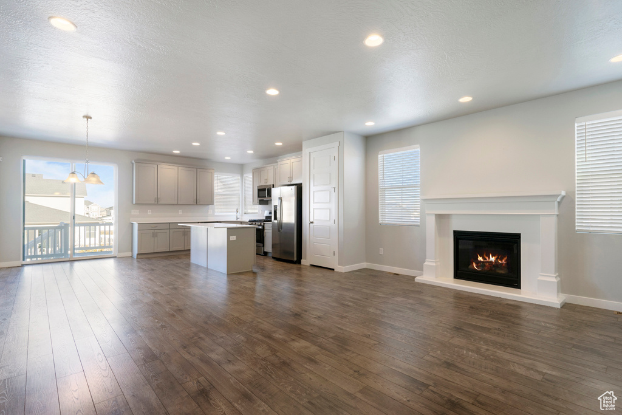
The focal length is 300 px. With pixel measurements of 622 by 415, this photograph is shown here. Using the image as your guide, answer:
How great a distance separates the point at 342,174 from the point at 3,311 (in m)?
5.13

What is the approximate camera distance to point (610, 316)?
330 cm

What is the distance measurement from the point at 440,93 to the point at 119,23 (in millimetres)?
3534

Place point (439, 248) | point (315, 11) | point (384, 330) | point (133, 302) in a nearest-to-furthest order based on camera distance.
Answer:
point (315, 11) → point (384, 330) → point (133, 302) → point (439, 248)

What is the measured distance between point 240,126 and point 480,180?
4.15 metres

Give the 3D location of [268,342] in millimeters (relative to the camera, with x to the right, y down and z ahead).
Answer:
(-377, 1211, 2643)

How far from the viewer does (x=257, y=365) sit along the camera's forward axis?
7.42ft

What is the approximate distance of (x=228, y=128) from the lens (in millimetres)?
5559

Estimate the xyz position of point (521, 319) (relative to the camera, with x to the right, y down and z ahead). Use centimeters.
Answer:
(228, 122, 321)

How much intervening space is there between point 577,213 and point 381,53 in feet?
10.6

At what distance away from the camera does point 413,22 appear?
2412 millimetres

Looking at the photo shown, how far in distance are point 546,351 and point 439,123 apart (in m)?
3.68

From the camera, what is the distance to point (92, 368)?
87.0 inches

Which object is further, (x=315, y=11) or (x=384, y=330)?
(x=384, y=330)

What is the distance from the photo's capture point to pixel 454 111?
4.53 meters

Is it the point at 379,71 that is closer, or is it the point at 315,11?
the point at 315,11

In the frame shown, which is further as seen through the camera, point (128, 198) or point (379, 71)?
point (128, 198)

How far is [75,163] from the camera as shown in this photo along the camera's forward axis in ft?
23.0

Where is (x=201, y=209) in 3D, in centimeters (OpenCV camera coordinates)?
(-330, 6, 896)

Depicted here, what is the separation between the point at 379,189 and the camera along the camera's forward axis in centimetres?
593

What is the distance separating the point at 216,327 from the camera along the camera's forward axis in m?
3.01

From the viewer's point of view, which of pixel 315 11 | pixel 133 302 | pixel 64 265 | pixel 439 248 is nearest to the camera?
pixel 315 11

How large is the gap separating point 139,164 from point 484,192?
7.72 m
